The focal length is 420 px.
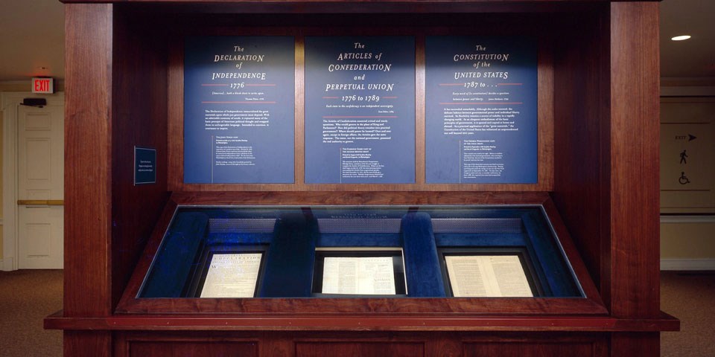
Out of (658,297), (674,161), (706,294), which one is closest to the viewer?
(658,297)

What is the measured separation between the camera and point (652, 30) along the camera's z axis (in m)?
1.57

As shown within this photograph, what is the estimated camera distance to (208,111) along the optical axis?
6.68 feet

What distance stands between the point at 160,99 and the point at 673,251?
25.4 ft

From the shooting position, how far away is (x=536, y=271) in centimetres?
176

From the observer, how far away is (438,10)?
1677 mm

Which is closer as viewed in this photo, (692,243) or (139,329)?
(139,329)

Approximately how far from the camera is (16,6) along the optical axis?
3.56 m

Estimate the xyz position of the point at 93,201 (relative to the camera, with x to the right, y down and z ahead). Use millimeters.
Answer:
(-990, 85, 1563)

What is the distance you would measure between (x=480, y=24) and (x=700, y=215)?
6.76 meters

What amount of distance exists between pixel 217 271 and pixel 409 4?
1.35 m

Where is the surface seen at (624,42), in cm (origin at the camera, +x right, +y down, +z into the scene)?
(100, -51, 157)

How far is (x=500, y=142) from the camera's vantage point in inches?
79.8

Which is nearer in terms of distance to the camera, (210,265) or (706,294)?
(210,265)

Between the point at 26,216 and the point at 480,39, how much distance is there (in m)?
7.54

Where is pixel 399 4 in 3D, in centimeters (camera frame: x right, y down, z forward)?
(16, -68, 163)

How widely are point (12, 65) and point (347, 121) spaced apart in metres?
5.91

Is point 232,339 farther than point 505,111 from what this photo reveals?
No

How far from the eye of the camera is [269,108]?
2029mm

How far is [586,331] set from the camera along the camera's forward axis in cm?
157

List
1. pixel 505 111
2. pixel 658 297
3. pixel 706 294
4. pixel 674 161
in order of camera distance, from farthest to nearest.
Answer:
pixel 674 161 > pixel 706 294 > pixel 505 111 > pixel 658 297

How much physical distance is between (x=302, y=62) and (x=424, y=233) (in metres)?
1.01

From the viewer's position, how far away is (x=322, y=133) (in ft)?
6.68
